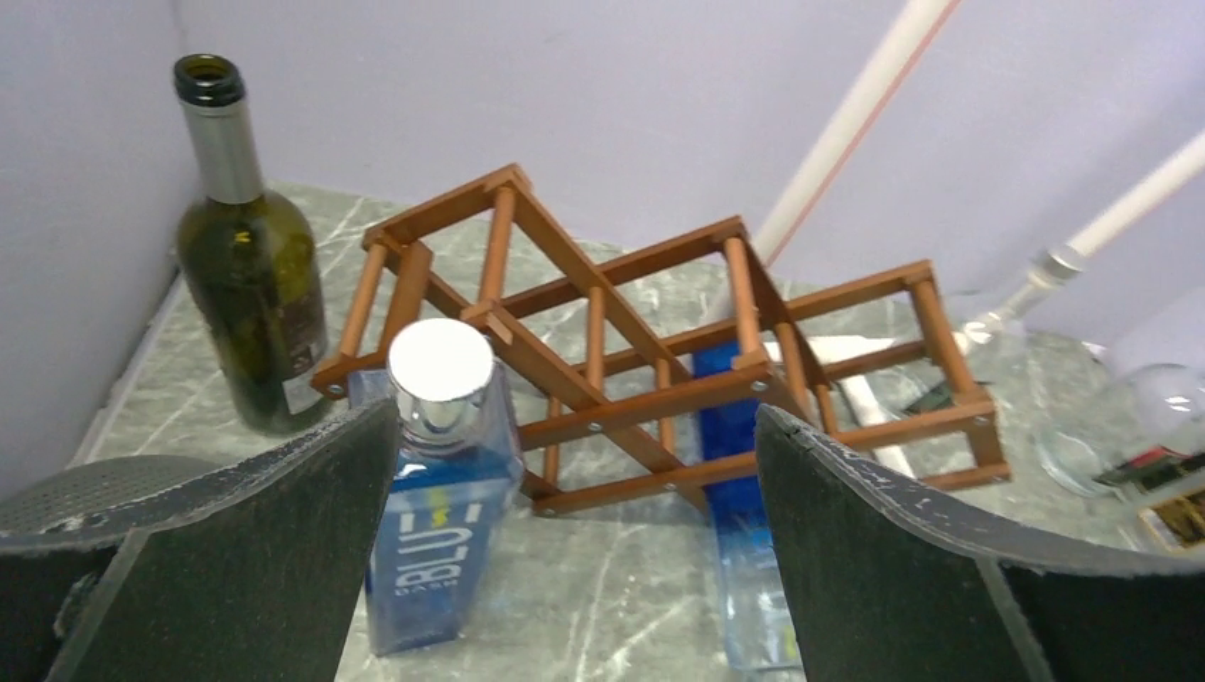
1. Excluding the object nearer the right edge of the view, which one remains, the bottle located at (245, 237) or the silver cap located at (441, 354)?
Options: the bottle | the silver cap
the bottle
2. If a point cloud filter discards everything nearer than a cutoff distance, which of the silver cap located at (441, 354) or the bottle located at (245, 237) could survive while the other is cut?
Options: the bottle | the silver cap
the bottle
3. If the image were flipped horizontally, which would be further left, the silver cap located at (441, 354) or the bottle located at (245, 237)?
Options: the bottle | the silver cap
the silver cap
